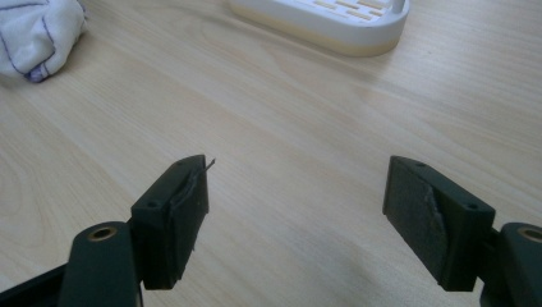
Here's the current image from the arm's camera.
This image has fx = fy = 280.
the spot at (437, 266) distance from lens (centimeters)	7.3
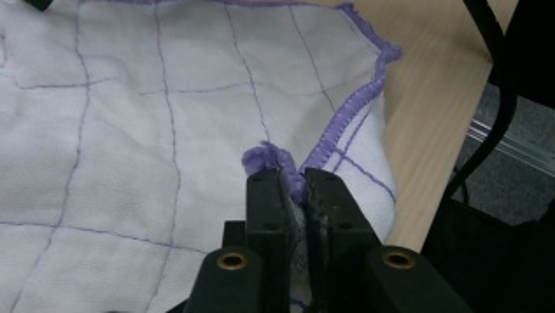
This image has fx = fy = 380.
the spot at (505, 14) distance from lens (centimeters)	32.0
